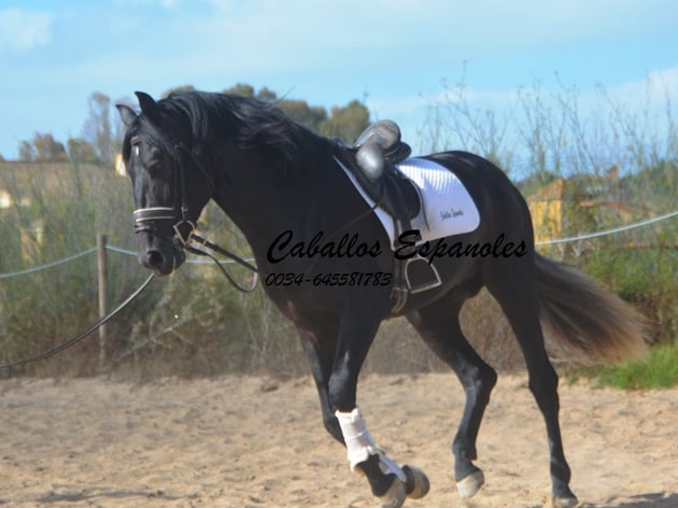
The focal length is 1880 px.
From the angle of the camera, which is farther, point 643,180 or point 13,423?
point 643,180

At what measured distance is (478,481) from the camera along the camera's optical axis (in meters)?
9.25

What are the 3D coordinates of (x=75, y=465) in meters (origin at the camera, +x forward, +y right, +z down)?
(12.80, -1.80, 1.45)

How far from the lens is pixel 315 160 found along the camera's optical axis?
901 centimetres

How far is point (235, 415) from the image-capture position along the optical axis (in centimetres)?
1597

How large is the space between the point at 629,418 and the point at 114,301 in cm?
794

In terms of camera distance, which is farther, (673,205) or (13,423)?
(673,205)

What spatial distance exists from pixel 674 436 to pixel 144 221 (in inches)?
244

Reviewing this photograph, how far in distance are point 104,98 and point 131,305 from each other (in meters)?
6.06

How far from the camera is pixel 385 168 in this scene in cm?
953

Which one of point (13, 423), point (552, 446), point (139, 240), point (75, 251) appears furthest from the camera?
point (75, 251)

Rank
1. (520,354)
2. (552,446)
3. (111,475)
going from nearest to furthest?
(552,446), (111,475), (520,354)

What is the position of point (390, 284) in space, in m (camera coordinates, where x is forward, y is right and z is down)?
(8.91, 0.24, 0.15)

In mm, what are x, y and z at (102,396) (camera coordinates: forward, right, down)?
(17920, -2259, 1363)

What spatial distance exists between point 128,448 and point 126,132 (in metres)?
6.01

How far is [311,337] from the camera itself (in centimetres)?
905

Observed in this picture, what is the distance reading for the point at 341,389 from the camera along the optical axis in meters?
8.31

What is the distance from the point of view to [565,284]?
11.3m

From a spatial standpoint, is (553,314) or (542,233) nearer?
(553,314)

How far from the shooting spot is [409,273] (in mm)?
9196

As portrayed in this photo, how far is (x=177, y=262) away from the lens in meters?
7.98

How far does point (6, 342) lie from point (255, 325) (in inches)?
112

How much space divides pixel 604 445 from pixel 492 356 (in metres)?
5.76
